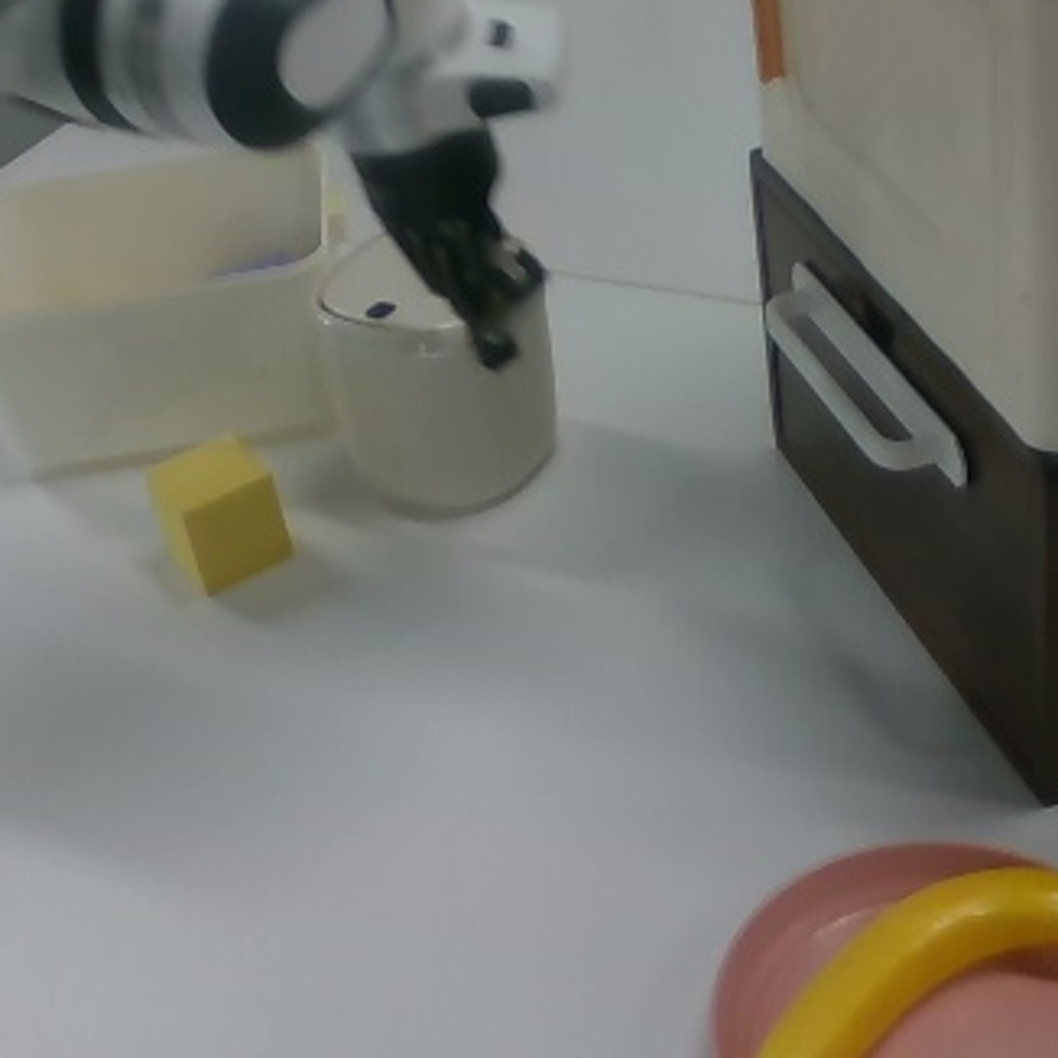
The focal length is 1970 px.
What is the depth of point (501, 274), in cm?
102.4
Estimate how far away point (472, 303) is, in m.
1.064
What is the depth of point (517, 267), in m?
1.021
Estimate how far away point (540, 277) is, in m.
1.024
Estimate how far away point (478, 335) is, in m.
1.090
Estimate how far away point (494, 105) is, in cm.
95.3
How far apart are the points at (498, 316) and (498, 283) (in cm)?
2.2
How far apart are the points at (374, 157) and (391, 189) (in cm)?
1.8
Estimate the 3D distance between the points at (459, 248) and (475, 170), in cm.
5.0
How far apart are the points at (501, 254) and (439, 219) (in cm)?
4.0
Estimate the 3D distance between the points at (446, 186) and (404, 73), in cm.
7.5
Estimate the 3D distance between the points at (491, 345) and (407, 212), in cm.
12.4
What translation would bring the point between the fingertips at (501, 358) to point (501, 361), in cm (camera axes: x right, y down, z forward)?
0.1, 0.2, -1.7
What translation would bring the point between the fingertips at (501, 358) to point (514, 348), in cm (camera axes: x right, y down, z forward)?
0.8, -0.5, -1.5
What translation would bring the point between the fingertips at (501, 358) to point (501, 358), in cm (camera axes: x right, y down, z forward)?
0.1, 0.0, -1.9
